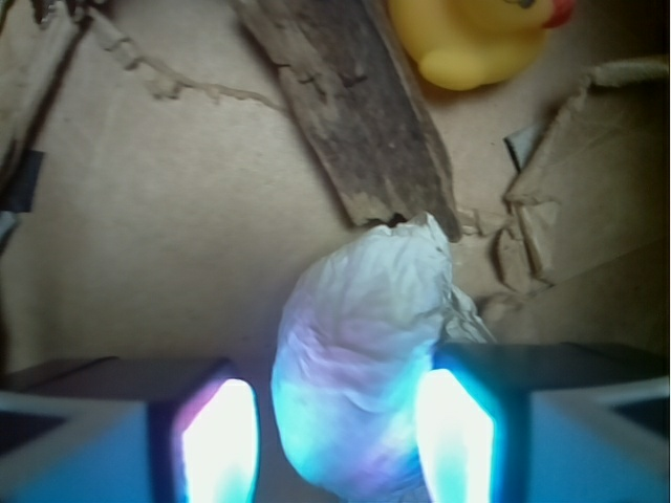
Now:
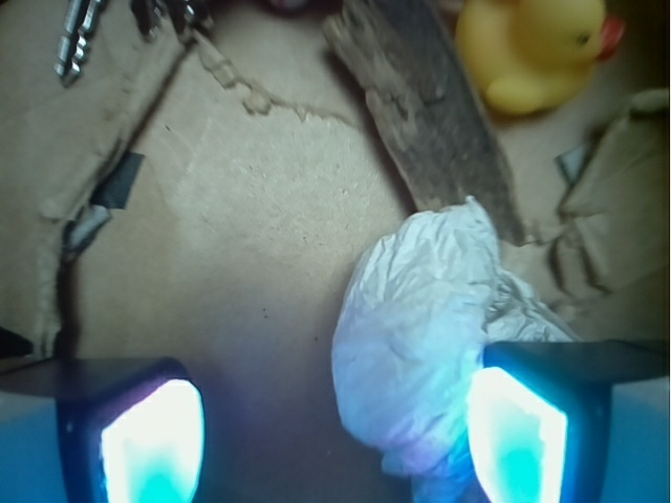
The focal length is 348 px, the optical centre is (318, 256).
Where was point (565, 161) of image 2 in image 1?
[514, 143]
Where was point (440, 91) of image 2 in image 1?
[361, 69]
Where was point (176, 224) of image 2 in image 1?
[87, 227]
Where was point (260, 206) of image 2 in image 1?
[175, 204]
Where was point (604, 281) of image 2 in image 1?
[547, 274]
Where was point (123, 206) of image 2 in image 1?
[29, 210]
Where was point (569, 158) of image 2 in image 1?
[519, 139]
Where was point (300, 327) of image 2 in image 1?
[225, 329]
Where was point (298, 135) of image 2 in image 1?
[212, 121]
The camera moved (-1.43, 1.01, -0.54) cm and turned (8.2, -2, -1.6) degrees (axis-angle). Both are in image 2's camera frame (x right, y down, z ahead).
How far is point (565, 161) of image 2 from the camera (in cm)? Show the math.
Match in image 1: (514, 143)
Lens distortion: too large to triangulate
Depth by eye ≈ 8.3 cm
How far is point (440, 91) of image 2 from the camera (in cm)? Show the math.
Match in image 1: (361, 69)
Lens distortion: small
Corrected for the turn = (361, 69) rotated by (-8.2, 2, 1.6) degrees = (375, 130)
Parallax in x = 375 - 440 = -65 px
Pixels from centre = 375 - 318 = 57 px
Depth = (focal length * move right - pixels from centre * move ahead) / parallax = (348 * (-1.43) - 57 * (-0.54)) / (-65) = (-497.64 - (-30.78)) / (-65) = -466.86 / (-65) = 7.2 cm
